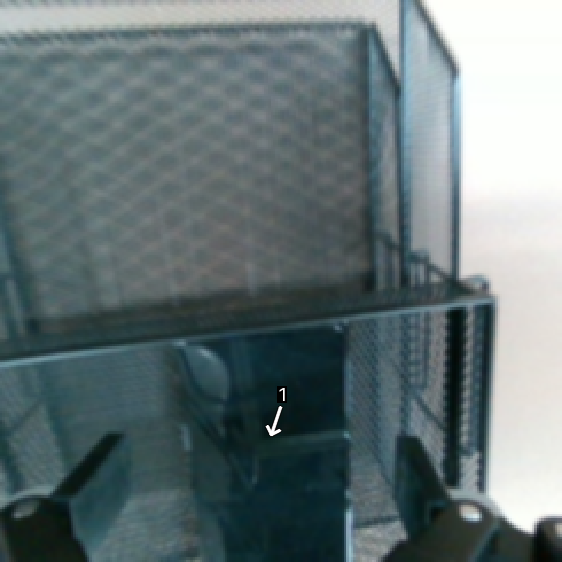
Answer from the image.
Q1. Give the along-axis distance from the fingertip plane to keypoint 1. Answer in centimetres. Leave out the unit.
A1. 3.0

